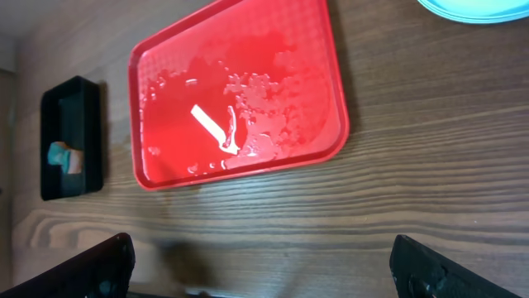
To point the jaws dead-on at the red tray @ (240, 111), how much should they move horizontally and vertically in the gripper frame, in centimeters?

Go 3.8 centimetres to the left and 5.5 centimetres down.

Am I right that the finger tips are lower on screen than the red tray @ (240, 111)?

Yes.

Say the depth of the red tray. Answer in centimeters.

It's about 43.2 centimetres away.

